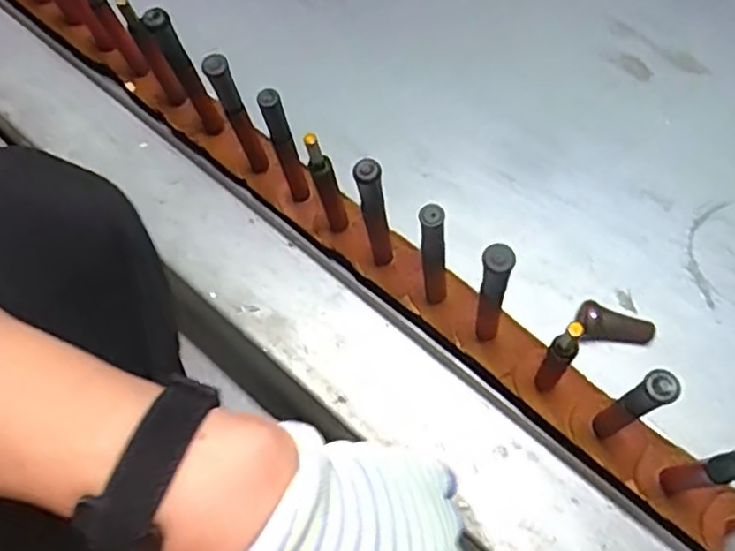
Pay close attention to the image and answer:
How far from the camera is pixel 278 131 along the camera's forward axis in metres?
0.491

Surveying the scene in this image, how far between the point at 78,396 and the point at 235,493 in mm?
70

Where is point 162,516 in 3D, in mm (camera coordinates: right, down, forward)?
(-74, 87, 239)

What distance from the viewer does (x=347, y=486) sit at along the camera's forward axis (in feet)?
0.894

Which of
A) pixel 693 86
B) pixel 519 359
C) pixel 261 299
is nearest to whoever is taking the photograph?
pixel 519 359

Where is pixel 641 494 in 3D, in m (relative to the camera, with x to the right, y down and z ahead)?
(0.192, 0.154, 0.465)

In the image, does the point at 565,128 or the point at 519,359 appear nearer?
the point at 519,359

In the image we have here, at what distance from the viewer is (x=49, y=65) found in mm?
665

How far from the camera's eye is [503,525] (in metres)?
0.483

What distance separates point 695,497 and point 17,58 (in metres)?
0.714

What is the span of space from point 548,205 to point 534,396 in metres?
0.182

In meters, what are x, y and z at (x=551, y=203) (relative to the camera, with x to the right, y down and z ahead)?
(0.165, -0.064, 0.593)

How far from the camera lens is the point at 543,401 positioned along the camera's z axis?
1.633ft

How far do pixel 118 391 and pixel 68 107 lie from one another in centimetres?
47.8

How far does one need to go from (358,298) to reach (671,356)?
0.835ft

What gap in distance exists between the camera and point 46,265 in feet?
1.141

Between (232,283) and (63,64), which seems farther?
(63,64)

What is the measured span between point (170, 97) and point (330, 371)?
0.301 metres

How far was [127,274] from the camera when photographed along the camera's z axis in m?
0.369

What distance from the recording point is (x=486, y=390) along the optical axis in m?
0.526

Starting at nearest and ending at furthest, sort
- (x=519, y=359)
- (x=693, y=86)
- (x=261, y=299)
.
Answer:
(x=519, y=359), (x=261, y=299), (x=693, y=86)

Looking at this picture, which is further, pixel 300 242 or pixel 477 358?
pixel 300 242

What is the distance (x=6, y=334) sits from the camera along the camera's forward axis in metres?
0.258
